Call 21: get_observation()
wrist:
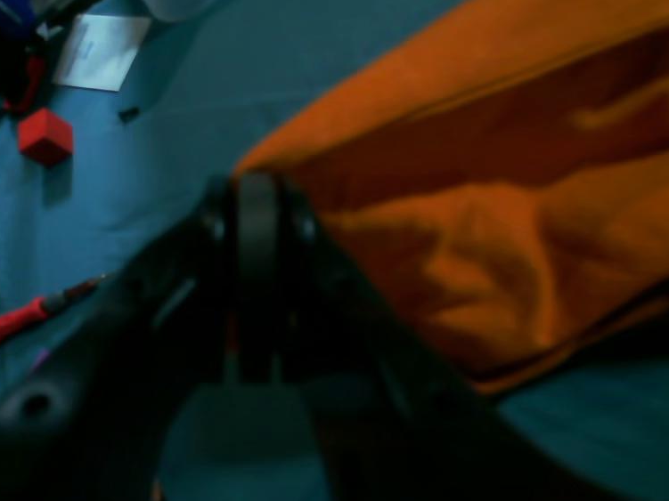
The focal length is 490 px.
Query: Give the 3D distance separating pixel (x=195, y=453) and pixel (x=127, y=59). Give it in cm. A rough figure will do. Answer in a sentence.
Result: The real-world distance between pixel (x=195, y=453) and pixel (x=127, y=59) is approximately 30cm.
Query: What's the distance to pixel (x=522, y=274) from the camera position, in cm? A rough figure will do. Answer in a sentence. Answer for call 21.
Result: The estimated depth of pixel (x=522, y=274) from the camera is 17cm.
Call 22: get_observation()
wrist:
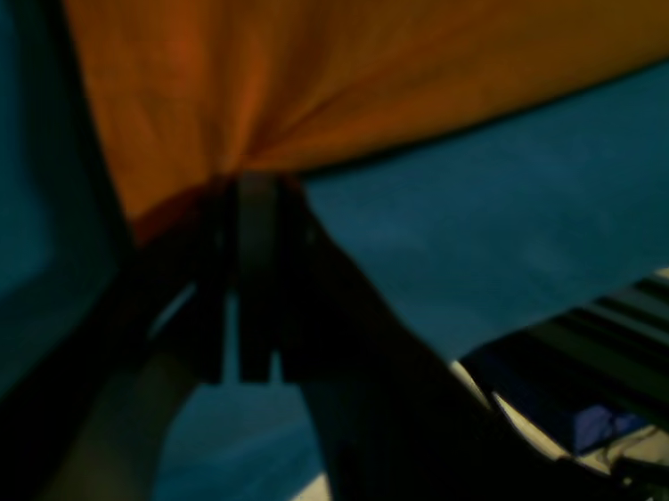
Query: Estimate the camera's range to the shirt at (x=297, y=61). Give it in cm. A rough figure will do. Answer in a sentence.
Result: In camera coordinates, the shirt at (x=297, y=61) has a depth of 11cm.
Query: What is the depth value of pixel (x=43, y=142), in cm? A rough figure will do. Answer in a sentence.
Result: From the look of it, pixel (x=43, y=142) is 9cm from the camera.
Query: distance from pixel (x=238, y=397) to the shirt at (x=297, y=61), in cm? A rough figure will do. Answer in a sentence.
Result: Going straight from pixel (x=238, y=397) to the shirt at (x=297, y=61) covers 9cm.
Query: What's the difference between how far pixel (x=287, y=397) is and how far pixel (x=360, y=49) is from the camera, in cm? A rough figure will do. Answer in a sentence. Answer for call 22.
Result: From the viewpoint, pixel (x=287, y=397) is farther than pixel (x=360, y=49) by approximately 2cm.
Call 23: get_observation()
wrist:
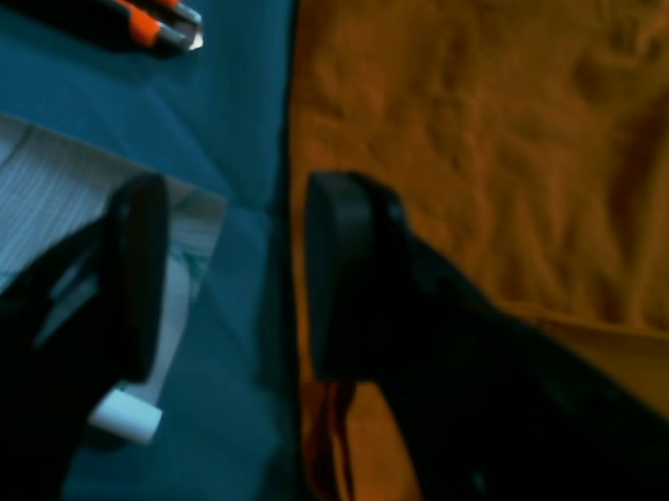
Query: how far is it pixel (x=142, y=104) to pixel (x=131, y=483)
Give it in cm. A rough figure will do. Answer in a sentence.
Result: Pixel (x=131, y=483) lies at a distance from pixel (x=142, y=104) of about 16cm.
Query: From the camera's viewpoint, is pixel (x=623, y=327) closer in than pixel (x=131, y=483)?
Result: no
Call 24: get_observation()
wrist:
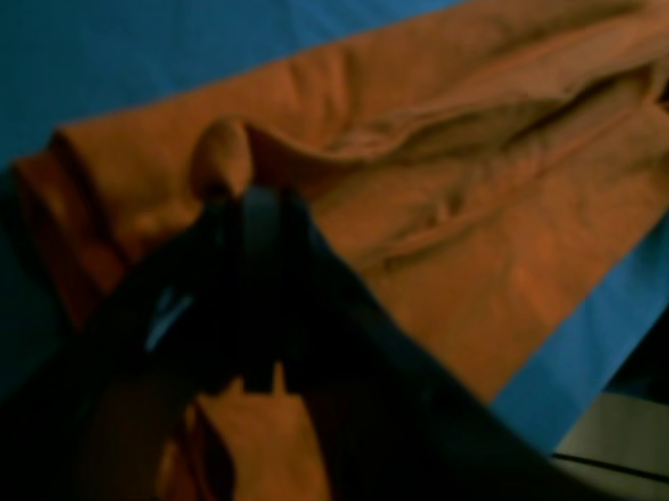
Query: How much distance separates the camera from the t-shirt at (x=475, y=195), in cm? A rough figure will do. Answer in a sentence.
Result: The t-shirt at (x=475, y=195) sits 23cm from the camera.
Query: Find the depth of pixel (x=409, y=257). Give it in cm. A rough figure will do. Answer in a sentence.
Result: Measured from the camera, pixel (x=409, y=257) is 20cm away.
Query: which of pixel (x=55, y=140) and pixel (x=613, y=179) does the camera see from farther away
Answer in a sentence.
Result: Looking at pixel (x=55, y=140) and pixel (x=613, y=179), the one further back is pixel (x=613, y=179).
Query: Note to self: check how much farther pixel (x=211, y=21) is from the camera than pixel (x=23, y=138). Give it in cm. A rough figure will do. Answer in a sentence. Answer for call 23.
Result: The depth gap between pixel (x=23, y=138) and the farther pixel (x=211, y=21) is 4cm.
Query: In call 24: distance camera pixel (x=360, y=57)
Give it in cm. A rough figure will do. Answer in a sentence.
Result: From where the picture was taken, pixel (x=360, y=57) is about 19cm away.
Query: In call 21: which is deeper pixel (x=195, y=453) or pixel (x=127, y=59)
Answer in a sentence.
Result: In terms of distance to the camera, between pixel (x=195, y=453) and pixel (x=127, y=59) the larger belongs to pixel (x=127, y=59).
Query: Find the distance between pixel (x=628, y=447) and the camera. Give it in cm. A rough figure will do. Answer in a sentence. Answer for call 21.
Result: Pixel (x=628, y=447) appears at a camera distance of 20cm.
